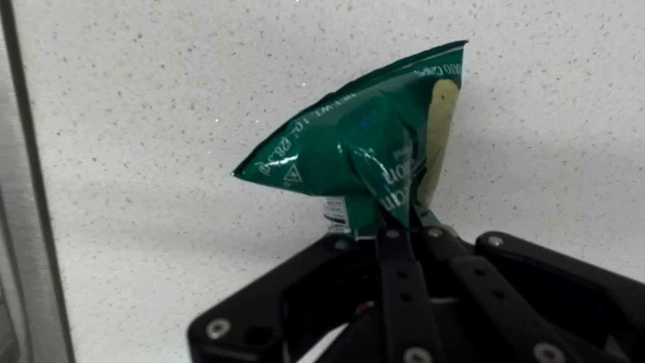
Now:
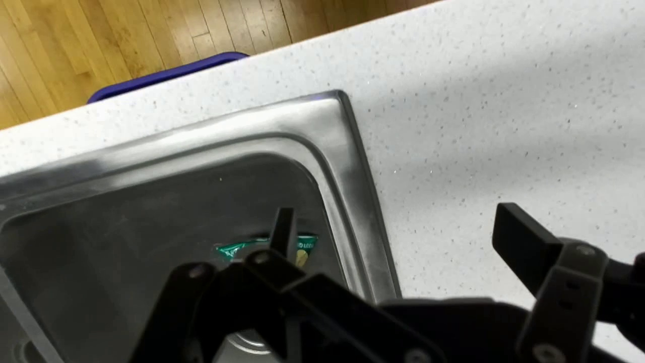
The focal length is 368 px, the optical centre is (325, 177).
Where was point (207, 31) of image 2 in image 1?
out of view
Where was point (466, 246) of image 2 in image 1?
[138, 110]
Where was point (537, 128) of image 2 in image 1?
out of view
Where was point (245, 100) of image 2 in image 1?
out of view
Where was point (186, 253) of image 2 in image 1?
out of view
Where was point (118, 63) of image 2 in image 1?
out of view
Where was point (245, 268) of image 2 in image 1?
on the gripper
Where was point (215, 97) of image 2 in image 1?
out of view
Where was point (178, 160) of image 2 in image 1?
out of view
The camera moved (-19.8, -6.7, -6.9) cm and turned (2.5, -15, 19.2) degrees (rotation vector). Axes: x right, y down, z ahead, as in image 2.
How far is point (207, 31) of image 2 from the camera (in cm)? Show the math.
In image 1: out of view, so can't triangulate
Depth by eye: about 117.3 cm
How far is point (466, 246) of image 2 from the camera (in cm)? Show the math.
In image 1: (138, 110)
Lens distortion: small
Without the rotation = (138, 110) rotated by (-2.5, 15, -19.2) degrees = (239, 175)
Shift in x = 239 - 466 = -227 px
Pixels from centre = 239 - 325 = -86 px
Depth = (focal length * move right - pixels from centre * move ahead) / shift = (368 * (-19.8) - (-86) * (-6.9)) / (-227) = (-7286.4 - 593.4) / (-227) = -7879.8 / (-227) = 34.7 cm
